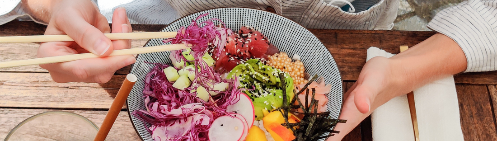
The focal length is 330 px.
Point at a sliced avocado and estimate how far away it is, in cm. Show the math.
Pixel: (263, 85)
Opposite edges: (237, 65), (287, 104)
Size in pixels = √((287 − 237)² + (104 − 65)²) = 63 px
Physical size ≈ 5.8 cm
Depth = focal length × physical size ÷ size in pixels = 330 × 5.8 ÷ 63 = 30.4 cm
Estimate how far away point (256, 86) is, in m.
0.303
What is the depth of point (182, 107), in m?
0.283
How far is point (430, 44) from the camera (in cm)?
32.7
